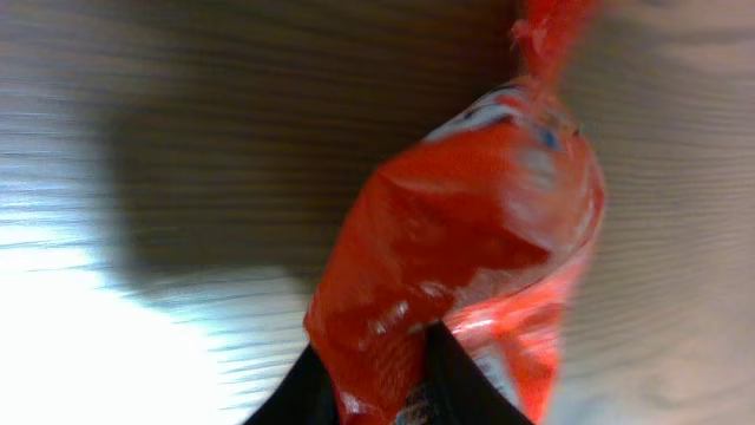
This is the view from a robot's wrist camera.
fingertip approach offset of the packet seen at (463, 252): 1.0 cm
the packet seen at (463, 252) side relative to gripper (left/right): Right
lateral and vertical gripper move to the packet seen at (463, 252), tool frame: Right: 2.2 cm; up: 2.3 cm
